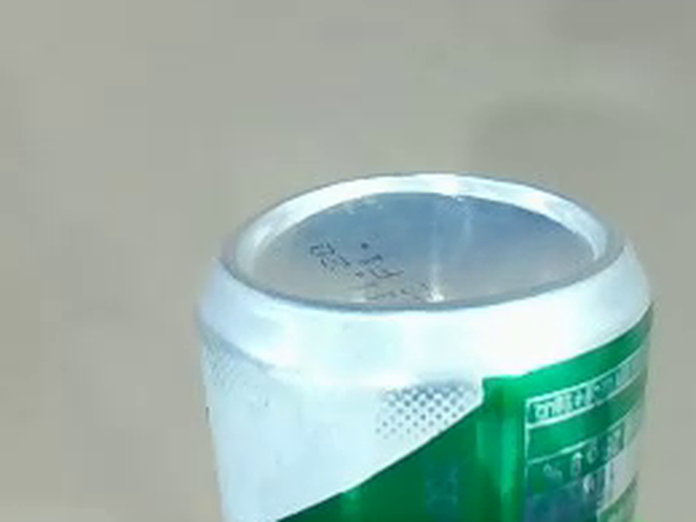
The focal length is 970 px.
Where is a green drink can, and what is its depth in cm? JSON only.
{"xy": [424, 341], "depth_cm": 9.0}
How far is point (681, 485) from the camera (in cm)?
27.0
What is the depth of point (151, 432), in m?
0.286
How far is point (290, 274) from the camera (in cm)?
10.5
